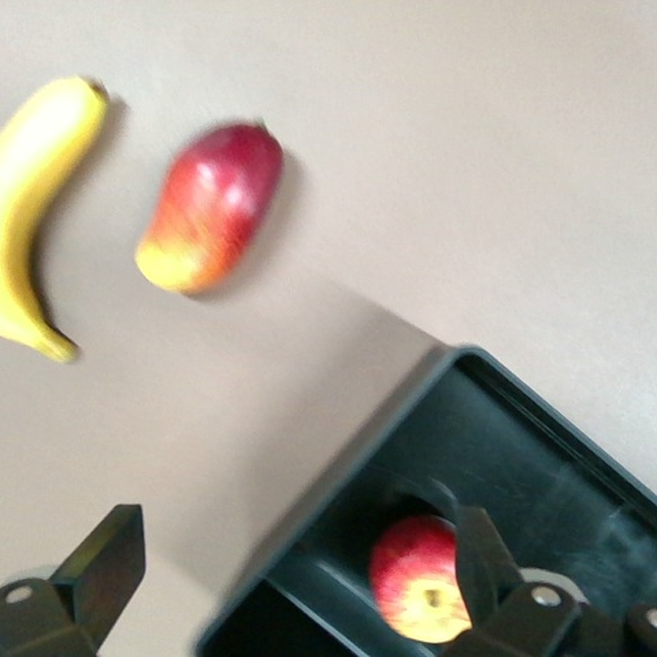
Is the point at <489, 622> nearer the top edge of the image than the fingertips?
No

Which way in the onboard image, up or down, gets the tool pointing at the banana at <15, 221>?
Up

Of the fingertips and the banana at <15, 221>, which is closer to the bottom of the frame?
The fingertips

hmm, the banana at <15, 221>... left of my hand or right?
Left

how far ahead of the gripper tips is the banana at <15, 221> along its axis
Approx. 20.3 cm

